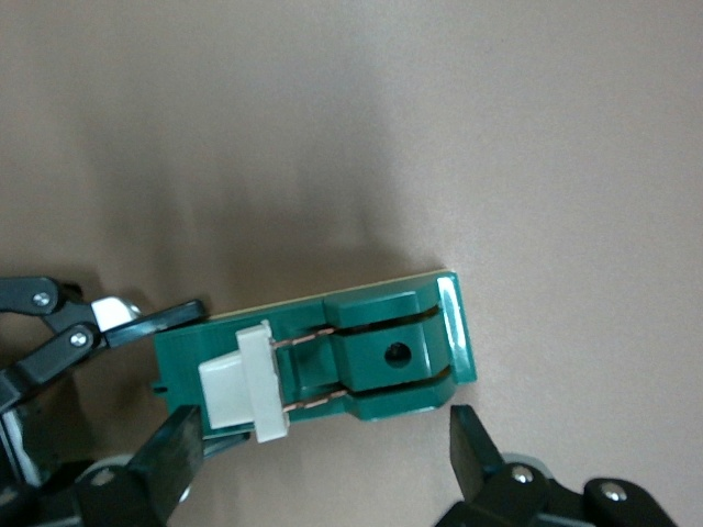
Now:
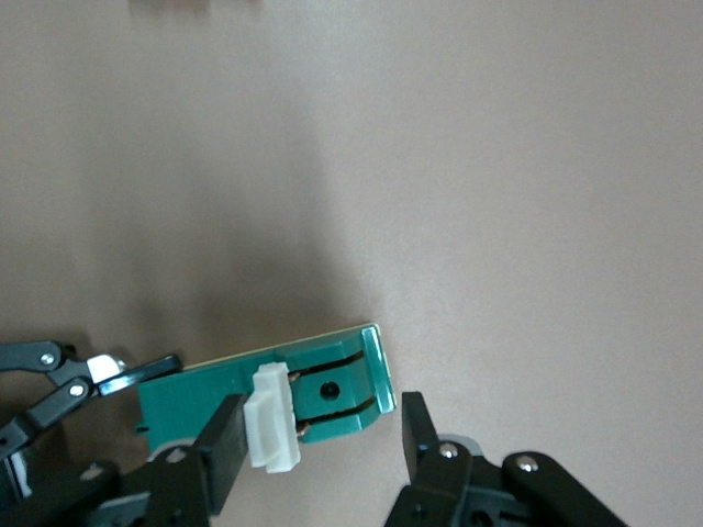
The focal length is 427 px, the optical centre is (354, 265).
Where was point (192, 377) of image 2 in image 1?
[219, 329]
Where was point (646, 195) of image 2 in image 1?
out of view
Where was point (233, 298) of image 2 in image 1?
[270, 233]
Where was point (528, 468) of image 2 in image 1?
on the gripper
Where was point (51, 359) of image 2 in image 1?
[46, 300]
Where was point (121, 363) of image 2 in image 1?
[134, 309]
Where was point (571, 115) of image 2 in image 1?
out of view
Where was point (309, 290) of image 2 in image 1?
[365, 226]
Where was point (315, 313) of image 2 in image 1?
[373, 255]
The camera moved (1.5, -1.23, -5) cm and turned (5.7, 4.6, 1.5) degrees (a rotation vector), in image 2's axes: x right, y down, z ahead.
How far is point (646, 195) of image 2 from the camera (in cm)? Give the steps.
Same point in image 1: out of view, so can't triangulate
Estimated depth ≈ 24.9 cm
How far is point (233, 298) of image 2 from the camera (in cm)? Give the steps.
Same point in image 1: (270, 233)
Lens distortion: small
With the camera's turn undone = (270, 233) rotated by (-5.7, -4.6, -1.5) degrees = (234, 278)
Shift in y = 278 − 298 = -20 px
Pixels from centre = 278 − 265 = 13 px
Depth = (focal length × move down − pixels from centre × move ahead) ÷ shift = (427 × (-1.23) − 13 × (-5)) ÷ (-20) = (-525.21 − (-65)) ÷ (-20) = -460.21 ÷ (-20) = 23.0 cm
